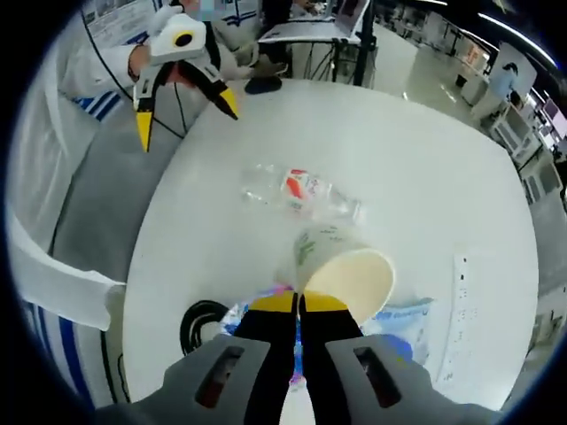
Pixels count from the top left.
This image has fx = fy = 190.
Input: Along the viewing direction, how far away is the white paper cup near (x=337, y=268), in inches? Roughly is fine. Just the number.
Output: 4
Input: For this image, is point (x=333, y=251) less than 6.1 in away from the camera? True or false?
Output: True.
Input: What depth does the camera see point (x=143, y=235) at, in inches? Roughly is fine. Just the number.
Output: 10
